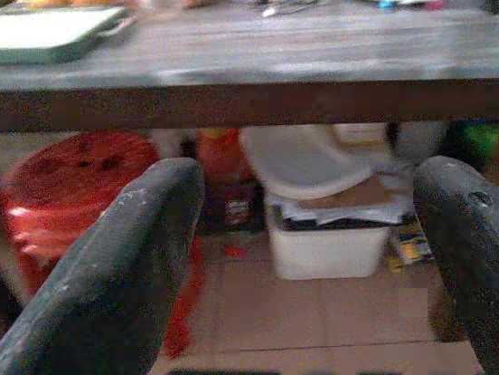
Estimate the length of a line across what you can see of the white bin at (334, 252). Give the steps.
Real size ≈ 30.0 cm
Endpoints: (270, 241), (379, 260)
Apparent size = √((379 − 270)² + (260 − 241)²) = 111 px
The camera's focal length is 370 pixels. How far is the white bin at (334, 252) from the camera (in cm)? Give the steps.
Distance from the camera = focal length × real size / apparent size = 370 × 30.0 / 111 = 100.0 cm
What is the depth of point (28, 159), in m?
0.735
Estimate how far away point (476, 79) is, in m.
0.467
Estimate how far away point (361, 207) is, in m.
0.896
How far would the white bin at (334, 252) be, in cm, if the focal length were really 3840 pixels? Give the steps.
Distance from the camera = focal length × real size / apparent size = 3840 × 30.0 / 111 = 1037.8 cm
